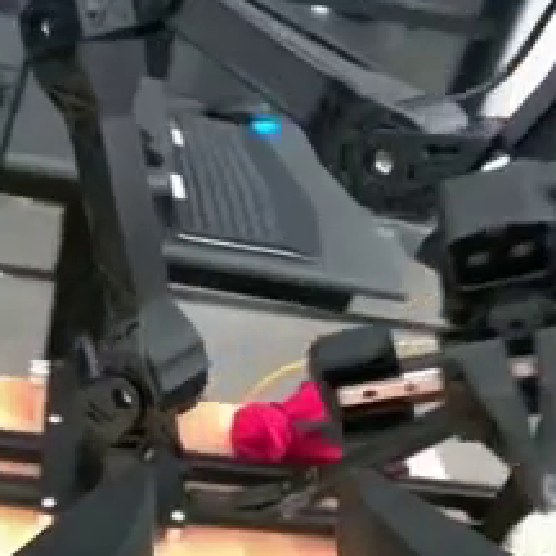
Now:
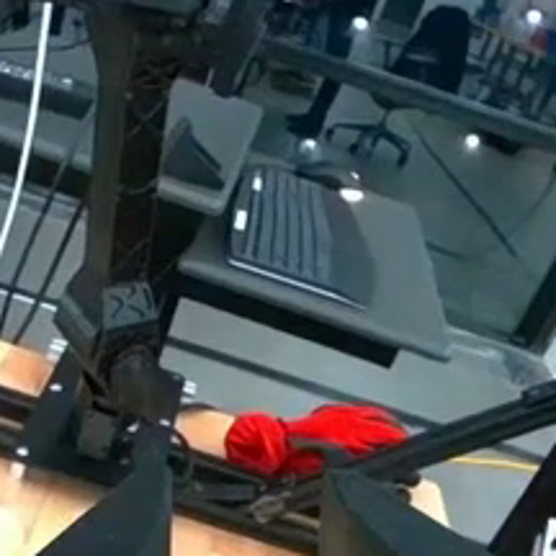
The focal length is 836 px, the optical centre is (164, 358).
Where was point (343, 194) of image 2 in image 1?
[258, 129]
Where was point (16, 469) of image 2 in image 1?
[43, 518]
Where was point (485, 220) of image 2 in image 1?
hidden
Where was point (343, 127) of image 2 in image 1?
hidden
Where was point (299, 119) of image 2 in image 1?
hidden
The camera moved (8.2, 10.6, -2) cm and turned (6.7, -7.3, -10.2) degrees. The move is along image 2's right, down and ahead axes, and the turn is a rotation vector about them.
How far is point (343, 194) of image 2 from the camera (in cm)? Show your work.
In image 1: (258, 129)
Lens distortion: small
With the camera's turn undone = (258, 129) rotated by (-6.7, 7.3, 10.2) degrees = (395, 256)
Disparity in y = 256 - 194 = 62 px
Pixels from centre = 256 - 358 = -102 px
Depth = (focal length × move down - pixels from centre × move ahead) / disparity = (836 × 10.6 - (-102) × (-2)) / 62 = (8861.6 - 204) / 62 = 8657.6 / 62 = 139.6 cm
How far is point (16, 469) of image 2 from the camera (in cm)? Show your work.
In image 1: (43, 518)
Lens distortion: small
With the camera's turn undone = (43, 518) rotated by (-6.7, 7.3, 10.2) degrees = (112, 604)
Disparity in y = 604 - 469 = 135 px
Pixels from centre = 604 - 358 = 246 px
Depth = (focal length × move down - pixels from centre × move ahead) / disparity = (836 × 10.6 - 246 × (-2)) / 135 = (8861.6 - (-492)) / 135 = 9353.6 / 135 = 69.3 cm
